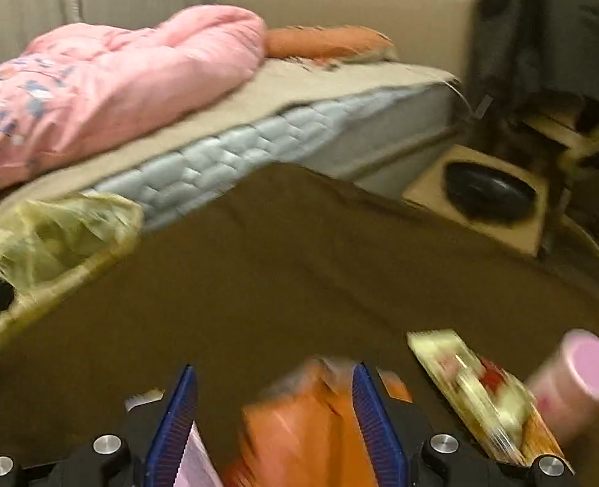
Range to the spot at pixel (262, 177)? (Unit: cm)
43.3 cm
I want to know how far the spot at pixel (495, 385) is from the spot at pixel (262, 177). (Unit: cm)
32.7 cm
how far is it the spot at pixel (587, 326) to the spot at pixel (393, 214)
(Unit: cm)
22.4 cm
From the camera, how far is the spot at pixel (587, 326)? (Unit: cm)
26.7 cm
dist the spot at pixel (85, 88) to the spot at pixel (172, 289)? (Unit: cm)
45.0 cm
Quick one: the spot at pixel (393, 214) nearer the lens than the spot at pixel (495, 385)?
No
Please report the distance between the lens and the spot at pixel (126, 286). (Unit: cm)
29.6 cm
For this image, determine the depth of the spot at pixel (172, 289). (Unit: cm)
29.6 cm
